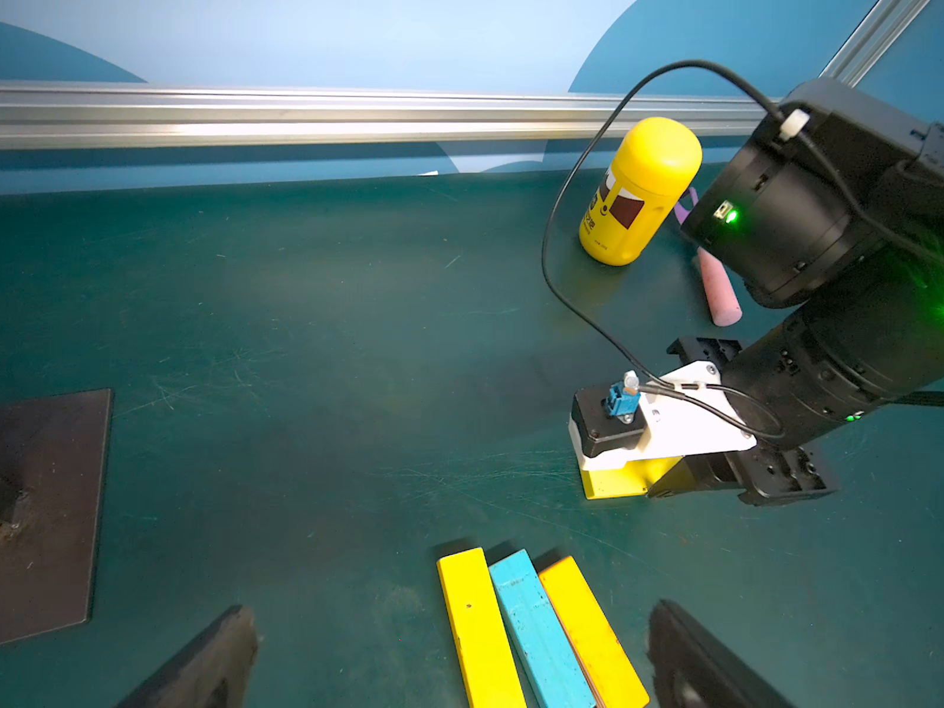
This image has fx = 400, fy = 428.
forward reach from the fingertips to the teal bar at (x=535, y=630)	3 inches.
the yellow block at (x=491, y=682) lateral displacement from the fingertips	Right by 1 inch.
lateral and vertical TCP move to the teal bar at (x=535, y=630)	Right by 2 inches, then down by 6 inches.
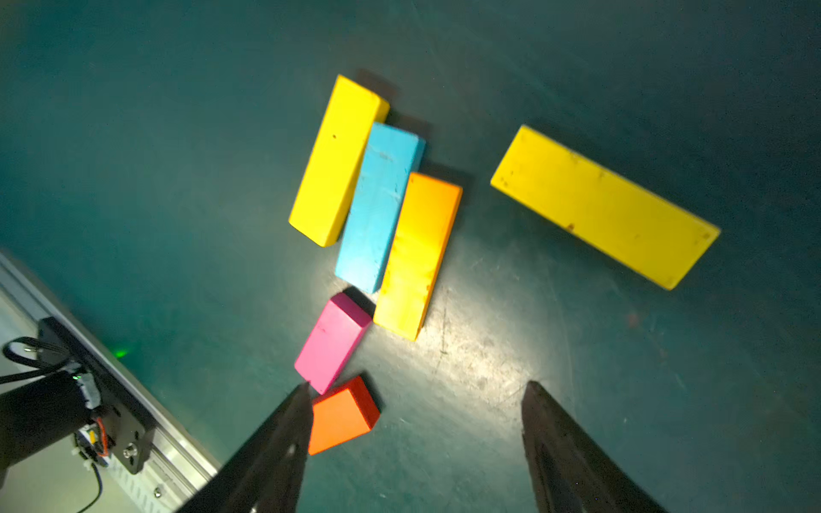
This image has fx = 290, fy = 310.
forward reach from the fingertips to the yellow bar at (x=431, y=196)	3 inches.
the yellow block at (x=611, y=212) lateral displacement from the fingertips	Right by 4 inches.
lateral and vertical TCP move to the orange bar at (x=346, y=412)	Left by 2 inches, then down by 3 inches.
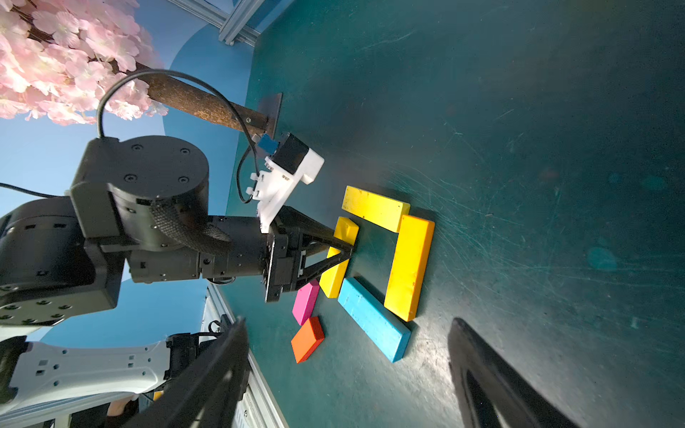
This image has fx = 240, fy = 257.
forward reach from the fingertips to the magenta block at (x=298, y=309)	7 inches.
